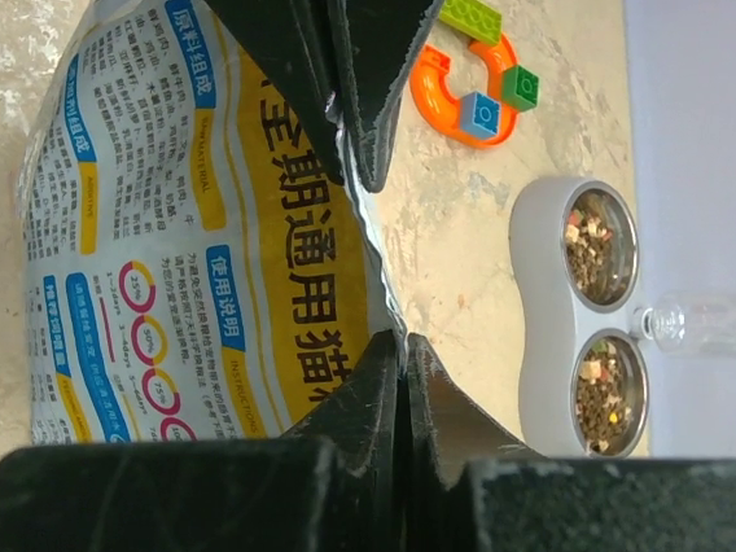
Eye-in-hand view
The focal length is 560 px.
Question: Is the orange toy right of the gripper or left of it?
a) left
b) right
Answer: b

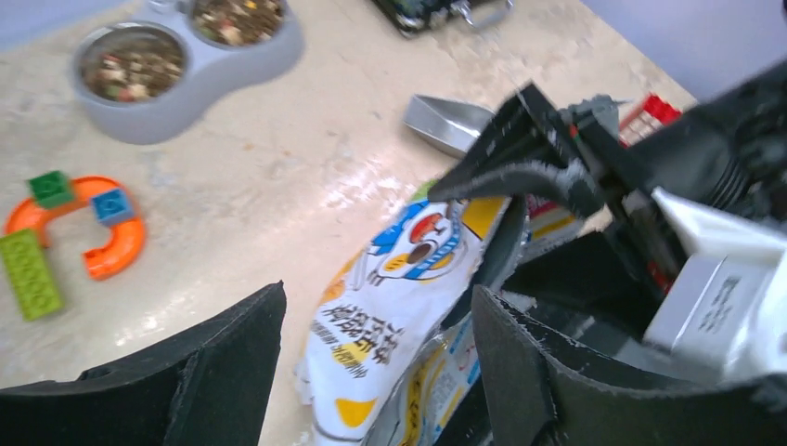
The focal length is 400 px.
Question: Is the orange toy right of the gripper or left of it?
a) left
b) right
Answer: a

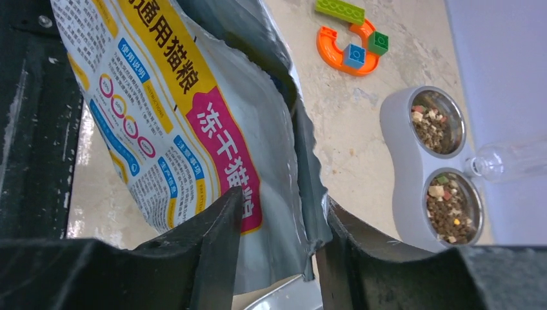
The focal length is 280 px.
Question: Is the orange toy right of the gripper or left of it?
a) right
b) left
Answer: a

